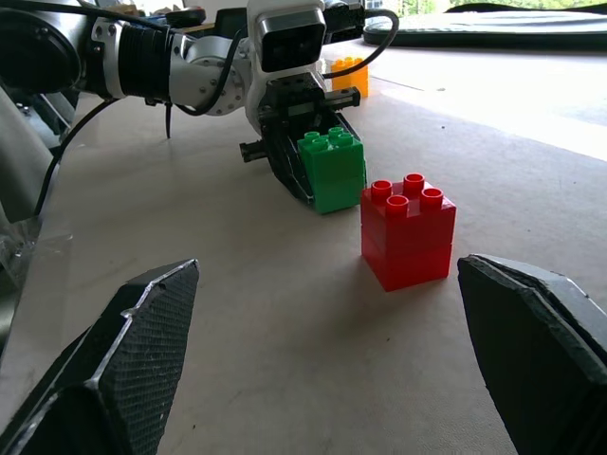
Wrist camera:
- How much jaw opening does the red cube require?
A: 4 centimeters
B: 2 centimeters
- A: 4 centimeters
